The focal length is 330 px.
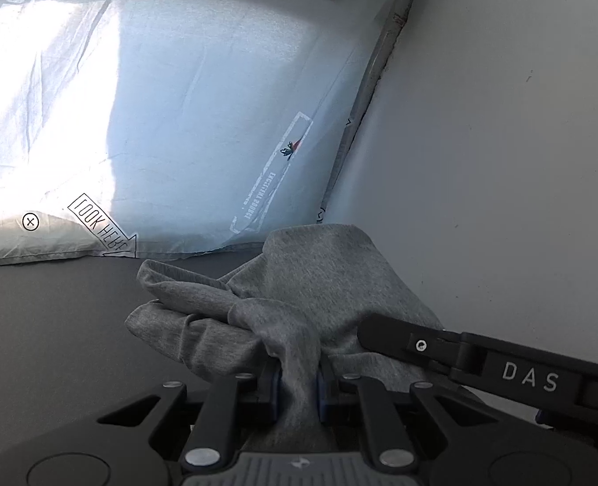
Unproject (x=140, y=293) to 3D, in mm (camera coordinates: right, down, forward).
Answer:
(-220, 65, 414)

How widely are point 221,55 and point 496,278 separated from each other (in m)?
0.453

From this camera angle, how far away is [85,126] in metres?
0.351

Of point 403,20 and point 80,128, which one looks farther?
point 403,20

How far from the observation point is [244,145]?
0.470 metres

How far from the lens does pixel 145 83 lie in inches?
14.03

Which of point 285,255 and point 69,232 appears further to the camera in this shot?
point 69,232

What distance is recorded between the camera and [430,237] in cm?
44.4

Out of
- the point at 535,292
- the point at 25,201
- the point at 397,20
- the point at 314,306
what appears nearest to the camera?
the point at 314,306

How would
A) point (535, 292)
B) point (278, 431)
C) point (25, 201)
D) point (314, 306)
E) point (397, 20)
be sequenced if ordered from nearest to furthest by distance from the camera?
point (278, 431), point (314, 306), point (535, 292), point (25, 201), point (397, 20)

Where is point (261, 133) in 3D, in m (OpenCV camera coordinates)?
(-0.055, -0.162, 0.466)

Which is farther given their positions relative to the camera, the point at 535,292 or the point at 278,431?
the point at 535,292

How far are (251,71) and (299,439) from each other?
0.441 metres

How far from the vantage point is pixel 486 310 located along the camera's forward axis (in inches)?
14.43

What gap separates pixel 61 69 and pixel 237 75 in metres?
0.235

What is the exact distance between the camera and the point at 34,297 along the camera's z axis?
33.4 centimetres

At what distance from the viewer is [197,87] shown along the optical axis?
393 mm

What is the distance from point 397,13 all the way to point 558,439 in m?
0.582

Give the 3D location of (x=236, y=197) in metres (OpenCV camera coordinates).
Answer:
(-0.099, -0.073, 0.514)

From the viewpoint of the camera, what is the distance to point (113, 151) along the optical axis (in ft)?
1.303

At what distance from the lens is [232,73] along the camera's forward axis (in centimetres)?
39.9

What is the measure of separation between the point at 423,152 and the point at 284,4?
0.290 meters

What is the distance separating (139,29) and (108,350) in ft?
1.266
